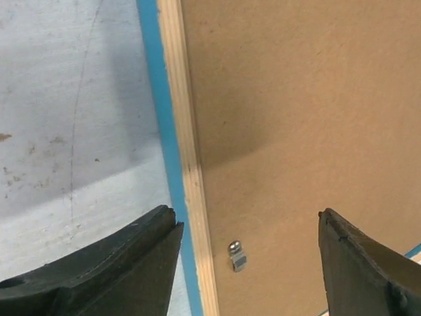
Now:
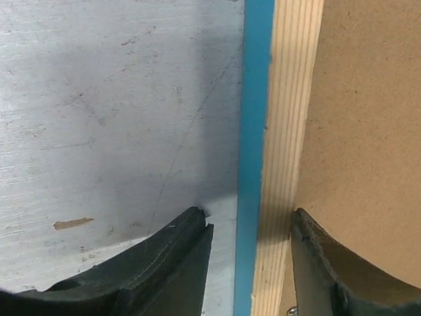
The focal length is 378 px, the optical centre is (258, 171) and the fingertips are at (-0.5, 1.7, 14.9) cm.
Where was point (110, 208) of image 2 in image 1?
[26, 123]
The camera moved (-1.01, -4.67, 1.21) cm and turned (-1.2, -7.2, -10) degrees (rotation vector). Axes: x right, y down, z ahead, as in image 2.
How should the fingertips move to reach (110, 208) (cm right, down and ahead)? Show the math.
Same point in image 1: (26, 123)
Lens distortion: small
Corrected for the turn = (26, 123) rotated by (1.2, 7.2, 10) degrees = (98, 85)
Disparity in y = 85 - 208 = -123 px
Pixels from centre = 85 - 171 = -86 px
Depth = (focal length * move down - pixels from centre * move ahead) / disparity = (378 * (-4.67) - (-86) * 1.21) / (-123) = (-1765.26 - (-104.06)) / (-123) = -1661.2 / (-123) = 13.5 cm
Right of the camera = (x - centre x) * depth / focal length = (110 - 258) * 13.5 / 378 = -5.3 cm
Down from the camera = (y - centre y) * depth / focal length = (208 - 171) * 13.5 / 378 = 1.3 cm
From the fingertips = (right, down, depth) - fingertips = (-5.3, 1.3, 13.5) - (-0.5, 1.7, 14.9) = (-4.8, -0.4, -1.4) cm
Would the fingertips close on that exact spot? maybe
